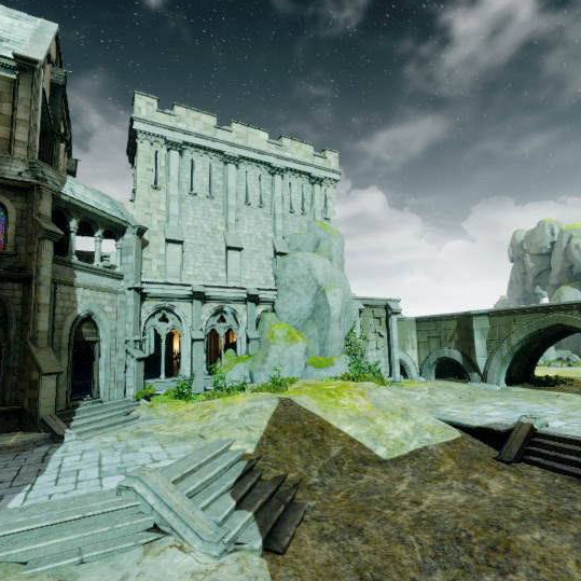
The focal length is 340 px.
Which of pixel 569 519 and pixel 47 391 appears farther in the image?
pixel 47 391

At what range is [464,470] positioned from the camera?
1011cm

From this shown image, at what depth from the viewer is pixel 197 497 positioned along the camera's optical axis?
24.7ft

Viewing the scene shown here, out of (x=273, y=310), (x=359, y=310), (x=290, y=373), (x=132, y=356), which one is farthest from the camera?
(x=359, y=310)

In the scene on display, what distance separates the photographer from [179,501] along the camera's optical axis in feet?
22.7

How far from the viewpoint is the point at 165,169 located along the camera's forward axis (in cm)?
1976

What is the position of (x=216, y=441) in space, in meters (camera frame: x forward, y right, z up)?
(10.76, -2.37, -4.81)

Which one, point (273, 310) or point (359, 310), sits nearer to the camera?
point (273, 310)

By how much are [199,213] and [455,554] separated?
18.9 metres

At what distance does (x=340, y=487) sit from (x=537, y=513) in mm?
4559

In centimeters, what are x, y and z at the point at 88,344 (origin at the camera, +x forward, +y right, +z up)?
(1494, -881, -238)

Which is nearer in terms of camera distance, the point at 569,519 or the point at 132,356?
the point at 569,519

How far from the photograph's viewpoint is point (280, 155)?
76.7 feet

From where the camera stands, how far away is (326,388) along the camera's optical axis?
15813 millimetres

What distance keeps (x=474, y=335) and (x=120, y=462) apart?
21345 millimetres

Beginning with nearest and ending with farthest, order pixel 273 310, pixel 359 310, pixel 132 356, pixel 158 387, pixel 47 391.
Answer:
1. pixel 47 391
2. pixel 132 356
3. pixel 158 387
4. pixel 273 310
5. pixel 359 310

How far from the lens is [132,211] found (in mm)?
18625

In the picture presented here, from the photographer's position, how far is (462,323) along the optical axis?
2374 centimetres

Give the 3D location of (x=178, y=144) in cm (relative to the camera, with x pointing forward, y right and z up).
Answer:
(1988, -637, 822)

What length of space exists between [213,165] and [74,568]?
1998 centimetres

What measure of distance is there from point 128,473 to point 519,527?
8.38 meters

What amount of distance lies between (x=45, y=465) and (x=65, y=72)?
20.6m

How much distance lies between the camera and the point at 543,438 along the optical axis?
36.5 feet
